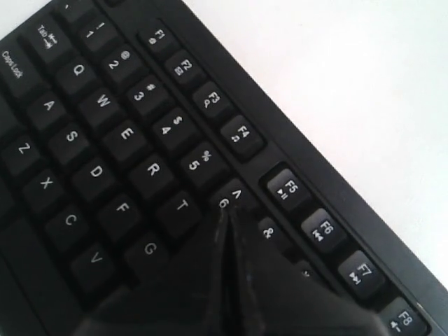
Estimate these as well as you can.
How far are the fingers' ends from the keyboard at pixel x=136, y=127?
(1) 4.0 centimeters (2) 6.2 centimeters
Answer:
2
